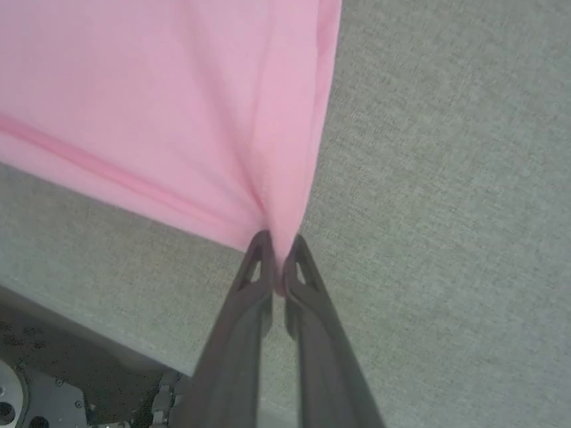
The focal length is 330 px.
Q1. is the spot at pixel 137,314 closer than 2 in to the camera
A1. No

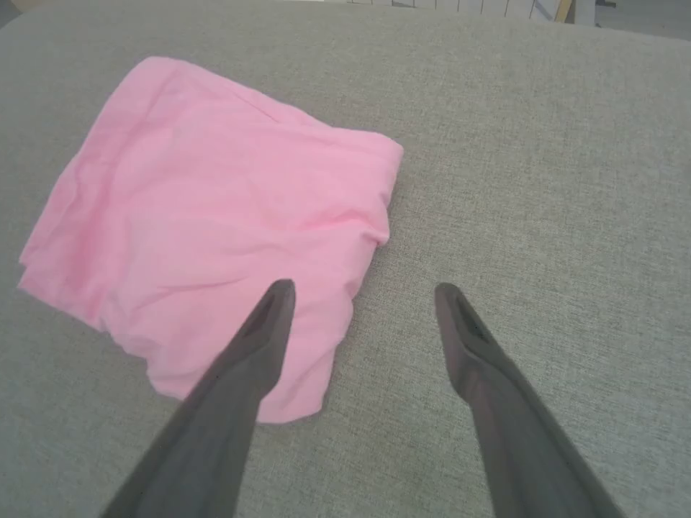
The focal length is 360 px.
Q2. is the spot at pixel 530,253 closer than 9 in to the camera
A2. Yes

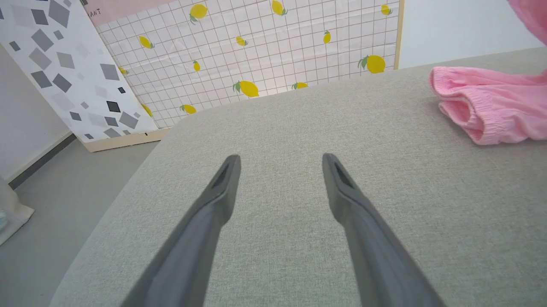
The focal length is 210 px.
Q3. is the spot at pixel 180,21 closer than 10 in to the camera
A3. No

